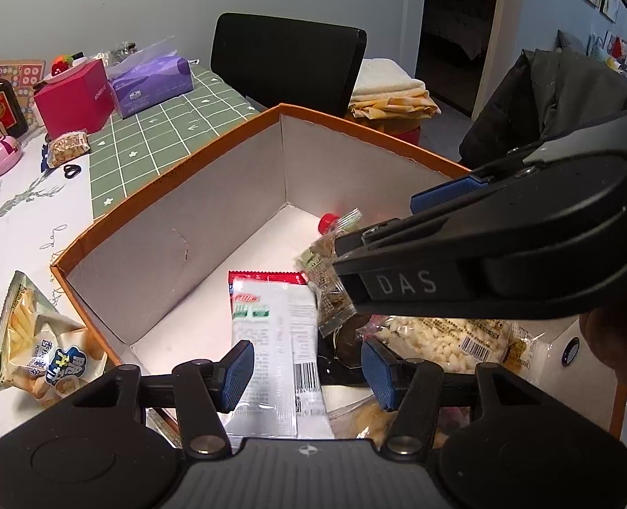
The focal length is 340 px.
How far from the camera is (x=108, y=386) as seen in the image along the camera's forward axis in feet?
0.25

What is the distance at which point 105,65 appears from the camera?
573 mm

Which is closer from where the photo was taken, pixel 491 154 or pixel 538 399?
pixel 538 399

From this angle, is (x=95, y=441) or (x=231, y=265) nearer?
(x=95, y=441)

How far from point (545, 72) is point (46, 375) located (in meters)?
0.76

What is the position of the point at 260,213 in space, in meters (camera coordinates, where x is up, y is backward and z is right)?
(0.038, -0.302, -0.049)

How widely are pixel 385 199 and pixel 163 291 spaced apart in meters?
0.18

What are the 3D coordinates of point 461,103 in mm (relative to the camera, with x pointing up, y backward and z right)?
(1101, -2087, 1070)

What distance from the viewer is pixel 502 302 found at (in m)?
0.05

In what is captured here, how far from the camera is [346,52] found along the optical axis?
43.3 centimetres

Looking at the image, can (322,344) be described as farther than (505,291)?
Yes

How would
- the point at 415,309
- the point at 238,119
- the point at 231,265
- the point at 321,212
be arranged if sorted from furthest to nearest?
the point at 238,119, the point at 321,212, the point at 231,265, the point at 415,309

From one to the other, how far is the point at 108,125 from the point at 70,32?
1.193 feet

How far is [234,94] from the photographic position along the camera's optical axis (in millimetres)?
536

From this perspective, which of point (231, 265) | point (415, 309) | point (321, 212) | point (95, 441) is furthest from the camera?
point (321, 212)

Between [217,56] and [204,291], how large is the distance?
61.5cm

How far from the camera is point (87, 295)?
17.6 cm

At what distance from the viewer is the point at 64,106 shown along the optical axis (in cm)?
42.7

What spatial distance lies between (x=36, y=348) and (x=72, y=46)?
0.78 meters

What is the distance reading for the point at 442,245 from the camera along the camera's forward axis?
0.06 meters

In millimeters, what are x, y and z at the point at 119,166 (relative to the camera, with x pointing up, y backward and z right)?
(126, -404, -270)

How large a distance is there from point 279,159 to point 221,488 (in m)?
0.27

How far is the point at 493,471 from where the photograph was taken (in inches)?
1.78
